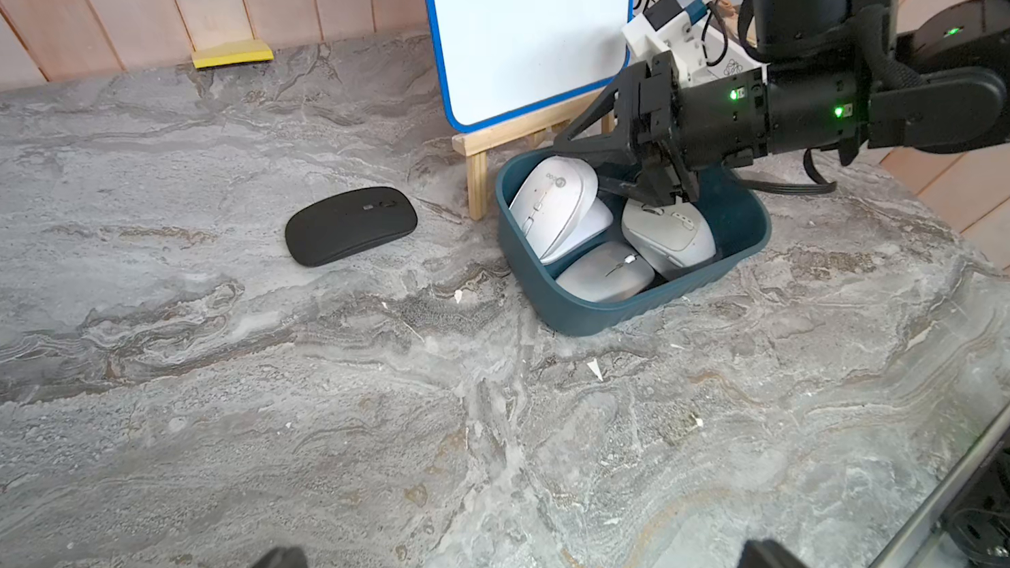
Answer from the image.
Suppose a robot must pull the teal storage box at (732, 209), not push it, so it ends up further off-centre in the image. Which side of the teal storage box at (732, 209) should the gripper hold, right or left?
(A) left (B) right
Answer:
(B) right
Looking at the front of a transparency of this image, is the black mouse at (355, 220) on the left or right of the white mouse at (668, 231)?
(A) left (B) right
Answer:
(A) left
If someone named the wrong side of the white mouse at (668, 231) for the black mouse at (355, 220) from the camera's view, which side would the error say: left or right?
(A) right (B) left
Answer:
(A) right
